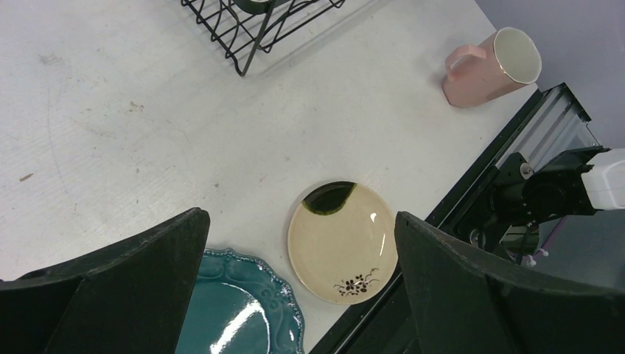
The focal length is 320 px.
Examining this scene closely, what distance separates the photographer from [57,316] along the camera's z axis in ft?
0.207

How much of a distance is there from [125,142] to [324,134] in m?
0.240

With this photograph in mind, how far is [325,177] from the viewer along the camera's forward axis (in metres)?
0.423

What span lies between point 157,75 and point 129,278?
0.351 metres

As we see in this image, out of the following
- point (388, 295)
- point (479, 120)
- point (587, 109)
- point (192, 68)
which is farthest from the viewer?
point (587, 109)

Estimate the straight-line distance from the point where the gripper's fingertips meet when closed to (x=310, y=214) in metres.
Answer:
0.252

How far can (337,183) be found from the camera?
409mm

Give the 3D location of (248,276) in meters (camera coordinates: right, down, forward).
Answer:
(-0.069, 0.107, 0.355)

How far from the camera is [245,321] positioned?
1.161 ft

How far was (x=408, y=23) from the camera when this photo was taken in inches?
20.28

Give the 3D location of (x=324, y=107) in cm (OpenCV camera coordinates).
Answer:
(1.9, -10.1, 44.0)

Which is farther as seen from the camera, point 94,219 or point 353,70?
point 353,70

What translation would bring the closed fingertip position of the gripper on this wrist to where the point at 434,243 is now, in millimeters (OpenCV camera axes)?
(44, 3, -49)

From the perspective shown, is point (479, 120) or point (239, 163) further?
point (479, 120)

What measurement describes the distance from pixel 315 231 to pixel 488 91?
1.019 ft

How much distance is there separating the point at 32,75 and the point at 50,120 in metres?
0.052

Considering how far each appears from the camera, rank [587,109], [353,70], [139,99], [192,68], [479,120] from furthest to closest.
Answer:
[587,109] > [479,120] > [353,70] > [192,68] > [139,99]

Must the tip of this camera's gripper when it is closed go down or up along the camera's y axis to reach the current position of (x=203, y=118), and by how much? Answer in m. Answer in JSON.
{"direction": "up", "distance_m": 0.092}

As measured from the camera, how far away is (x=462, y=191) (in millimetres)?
494

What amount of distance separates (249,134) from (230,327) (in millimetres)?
225

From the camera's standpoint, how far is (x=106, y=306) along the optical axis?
0.077m

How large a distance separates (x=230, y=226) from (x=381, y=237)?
0.646 feet

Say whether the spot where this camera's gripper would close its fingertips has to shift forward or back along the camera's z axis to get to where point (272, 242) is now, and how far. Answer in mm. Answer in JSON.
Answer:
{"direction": "forward", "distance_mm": 237}

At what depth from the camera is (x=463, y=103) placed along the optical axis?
0.494 metres

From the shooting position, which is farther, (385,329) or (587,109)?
(587,109)

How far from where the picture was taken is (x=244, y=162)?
0.391 m

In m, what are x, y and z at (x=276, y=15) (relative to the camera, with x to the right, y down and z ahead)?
(-0.048, -0.229, 0.438)
